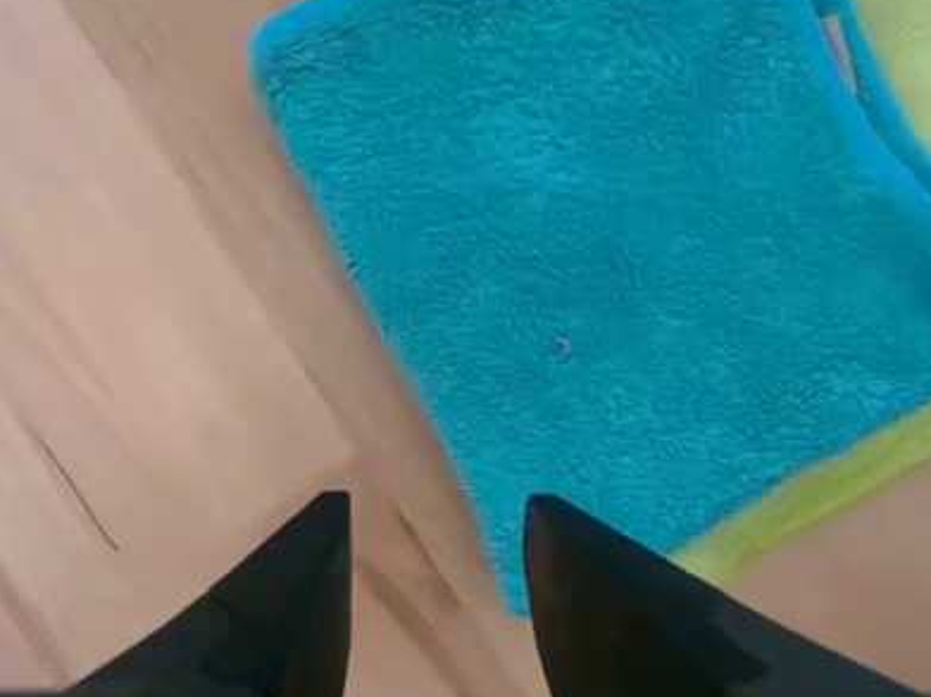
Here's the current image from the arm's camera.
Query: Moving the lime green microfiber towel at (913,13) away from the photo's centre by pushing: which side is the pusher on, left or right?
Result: left
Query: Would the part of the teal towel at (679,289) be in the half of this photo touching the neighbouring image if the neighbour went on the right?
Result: yes
